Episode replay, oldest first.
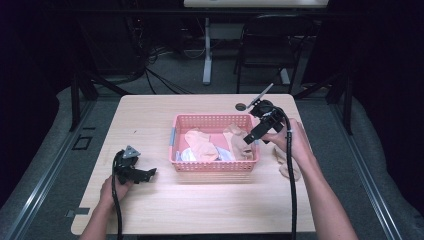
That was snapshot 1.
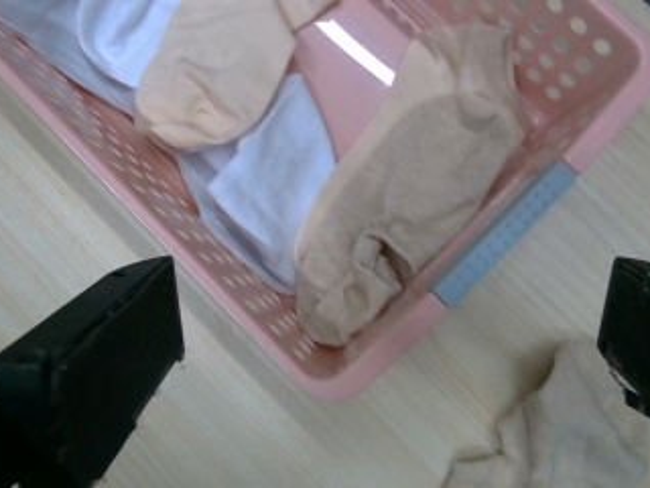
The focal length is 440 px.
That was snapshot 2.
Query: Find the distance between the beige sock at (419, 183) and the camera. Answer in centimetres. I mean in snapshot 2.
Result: ~24.5 cm
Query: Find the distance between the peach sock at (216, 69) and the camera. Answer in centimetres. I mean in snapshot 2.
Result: ~25.1 cm
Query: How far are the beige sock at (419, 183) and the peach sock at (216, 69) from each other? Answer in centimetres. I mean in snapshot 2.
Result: ~13.2 cm
